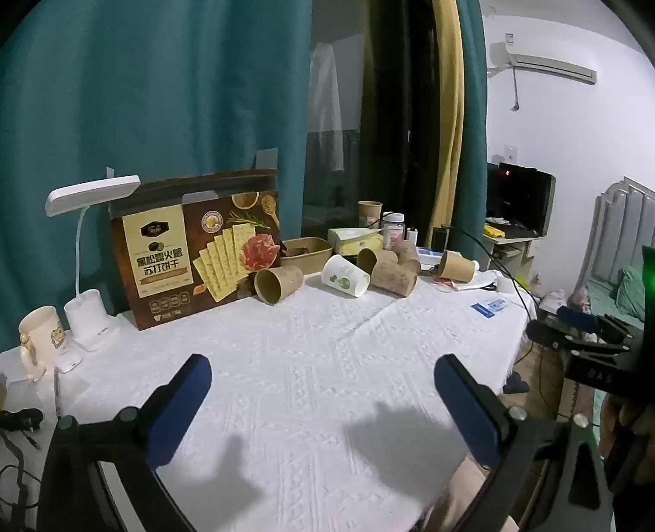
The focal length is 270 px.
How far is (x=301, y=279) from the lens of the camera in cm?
56.1

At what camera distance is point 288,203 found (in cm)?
64.7

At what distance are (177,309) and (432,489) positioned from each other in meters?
0.492

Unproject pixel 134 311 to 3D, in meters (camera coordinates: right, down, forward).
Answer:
(-0.351, 0.079, 0.384)

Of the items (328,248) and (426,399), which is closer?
(426,399)

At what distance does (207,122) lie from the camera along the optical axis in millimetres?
487

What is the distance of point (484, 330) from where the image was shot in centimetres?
43.5

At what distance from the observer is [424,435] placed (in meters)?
0.249

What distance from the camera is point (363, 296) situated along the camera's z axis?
55.5 cm

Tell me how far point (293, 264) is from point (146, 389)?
417mm

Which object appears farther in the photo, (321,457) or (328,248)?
(328,248)

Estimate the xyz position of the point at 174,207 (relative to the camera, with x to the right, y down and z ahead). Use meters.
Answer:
(-0.257, -0.102, 0.388)

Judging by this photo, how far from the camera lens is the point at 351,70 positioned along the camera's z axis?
4.017ft

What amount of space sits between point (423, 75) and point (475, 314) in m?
1.192

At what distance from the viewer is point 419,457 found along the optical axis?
0.727 ft

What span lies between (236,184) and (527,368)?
180.0 cm

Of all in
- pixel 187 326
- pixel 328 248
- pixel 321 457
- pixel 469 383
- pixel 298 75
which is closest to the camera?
pixel 469 383

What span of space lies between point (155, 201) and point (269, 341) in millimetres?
304

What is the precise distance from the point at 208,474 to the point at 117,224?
1.267ft

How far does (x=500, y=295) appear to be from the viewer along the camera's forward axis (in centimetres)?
55.9

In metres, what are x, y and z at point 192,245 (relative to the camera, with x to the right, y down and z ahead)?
(-0.240, -0.038, 0.430)

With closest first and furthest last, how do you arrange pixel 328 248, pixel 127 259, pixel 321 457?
1. pixel 321 457
2. pixel 127 259
3. pixel 328 248

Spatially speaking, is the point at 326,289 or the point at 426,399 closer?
the point at 426,399
